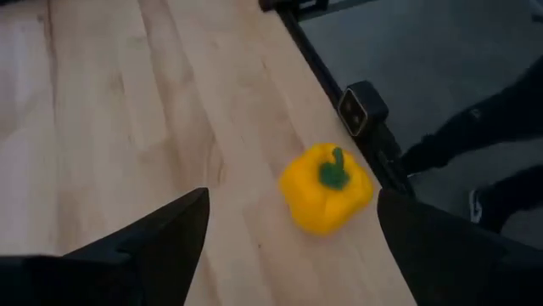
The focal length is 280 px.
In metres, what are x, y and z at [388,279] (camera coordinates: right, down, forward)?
(0.108, 0.116, 0.257)

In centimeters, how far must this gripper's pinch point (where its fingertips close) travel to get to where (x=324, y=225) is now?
12.1

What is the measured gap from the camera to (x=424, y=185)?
0.30 metres

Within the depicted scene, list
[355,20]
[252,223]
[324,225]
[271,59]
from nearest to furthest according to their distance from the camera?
[324,225]
[252,223]
[271,59]
[355,20]

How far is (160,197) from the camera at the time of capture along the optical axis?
0.30 meters

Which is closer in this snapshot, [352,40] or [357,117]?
[357,117]

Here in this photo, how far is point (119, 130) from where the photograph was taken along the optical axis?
34.0 centimetres

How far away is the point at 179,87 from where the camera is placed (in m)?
0.37

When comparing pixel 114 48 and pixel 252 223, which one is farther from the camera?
pixel 114 48

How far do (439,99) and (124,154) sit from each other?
1.313ft

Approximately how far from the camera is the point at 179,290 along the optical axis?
8.1cm

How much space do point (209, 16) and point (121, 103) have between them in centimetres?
19.0

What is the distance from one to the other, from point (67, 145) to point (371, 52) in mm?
417

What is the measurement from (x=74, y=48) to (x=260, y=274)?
0.42 metres

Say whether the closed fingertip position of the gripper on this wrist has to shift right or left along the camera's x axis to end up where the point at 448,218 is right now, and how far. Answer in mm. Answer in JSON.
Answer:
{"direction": "right", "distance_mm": 40}

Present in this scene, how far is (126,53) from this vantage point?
397 millimetres

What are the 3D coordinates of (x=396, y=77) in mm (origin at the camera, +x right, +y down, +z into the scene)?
(166, -105, 368)

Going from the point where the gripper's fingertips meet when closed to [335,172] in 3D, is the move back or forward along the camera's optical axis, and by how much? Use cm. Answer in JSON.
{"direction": "forward", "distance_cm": 11.6}

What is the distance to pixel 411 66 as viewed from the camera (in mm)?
376

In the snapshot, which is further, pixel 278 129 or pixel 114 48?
pixel 114 48

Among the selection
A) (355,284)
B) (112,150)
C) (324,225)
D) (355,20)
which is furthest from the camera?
(355,20)

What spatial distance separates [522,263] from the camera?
0.06m

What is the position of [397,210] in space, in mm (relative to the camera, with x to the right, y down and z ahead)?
(42, 19, 94)

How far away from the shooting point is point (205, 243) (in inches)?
10.93

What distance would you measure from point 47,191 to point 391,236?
36.6 cm

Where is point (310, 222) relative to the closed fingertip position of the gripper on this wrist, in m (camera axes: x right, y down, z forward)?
(0.020, 0.036, 0.119)

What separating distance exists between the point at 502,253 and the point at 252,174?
0.850 feet
